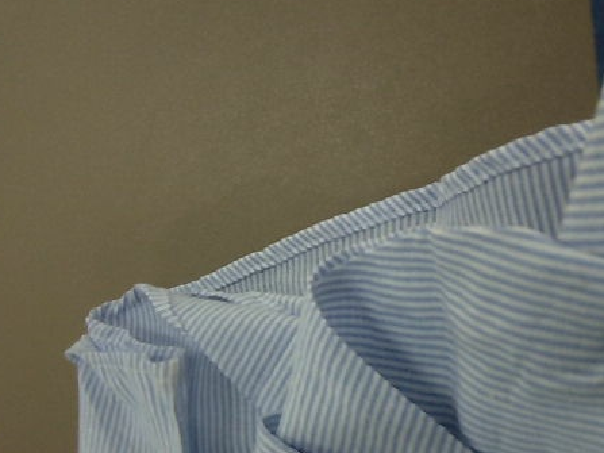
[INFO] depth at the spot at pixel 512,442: 13.1 cm.
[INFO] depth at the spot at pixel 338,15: 21.0 cm.
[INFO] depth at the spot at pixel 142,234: 25.5 cm.
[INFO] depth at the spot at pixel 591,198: 10.6 cm.
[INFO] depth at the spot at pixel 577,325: 10.9 cm.
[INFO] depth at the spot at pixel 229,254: 23.1 cm.
